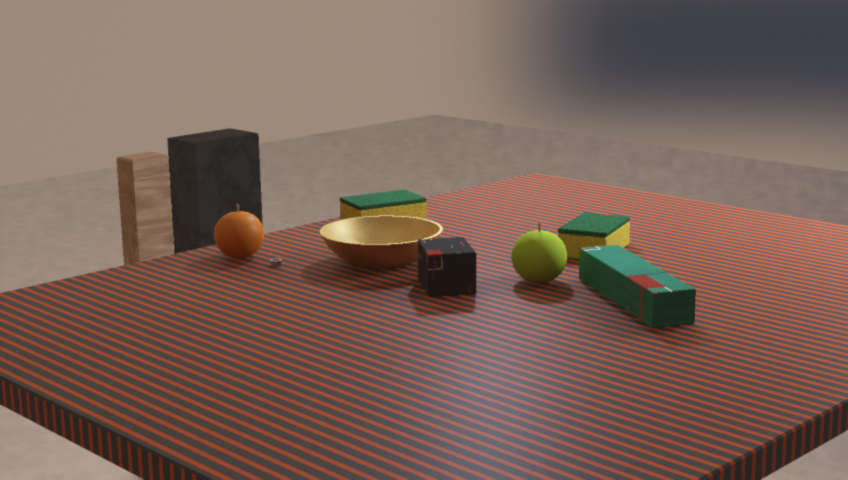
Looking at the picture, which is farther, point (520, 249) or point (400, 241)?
point (400, 241)

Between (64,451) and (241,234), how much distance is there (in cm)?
168.1

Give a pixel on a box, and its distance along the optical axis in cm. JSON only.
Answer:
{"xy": [637, 286], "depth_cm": 133.4}

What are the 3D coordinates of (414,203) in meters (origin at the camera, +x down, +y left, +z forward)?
(-0.049, 0.013, 1.756)

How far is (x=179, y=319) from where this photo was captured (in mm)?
1360

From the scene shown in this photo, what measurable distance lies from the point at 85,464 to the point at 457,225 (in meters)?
1.57

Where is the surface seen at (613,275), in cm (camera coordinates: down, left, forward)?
(3.8, -20.0, 139.0)

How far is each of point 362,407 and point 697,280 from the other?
20.40 inches

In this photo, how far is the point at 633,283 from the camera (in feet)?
4.41

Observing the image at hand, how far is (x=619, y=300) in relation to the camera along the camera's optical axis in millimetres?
1380

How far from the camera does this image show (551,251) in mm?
1445

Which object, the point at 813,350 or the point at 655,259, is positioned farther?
the point at 655,259

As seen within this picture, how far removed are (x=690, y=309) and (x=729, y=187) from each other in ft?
15.14

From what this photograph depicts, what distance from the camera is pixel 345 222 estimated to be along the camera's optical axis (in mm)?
1612

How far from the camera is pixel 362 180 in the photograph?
19.870 ft

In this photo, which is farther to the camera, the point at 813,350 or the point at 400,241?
the point at 400,241

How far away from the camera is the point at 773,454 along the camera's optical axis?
103.6cm

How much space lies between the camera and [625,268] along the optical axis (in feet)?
4.56
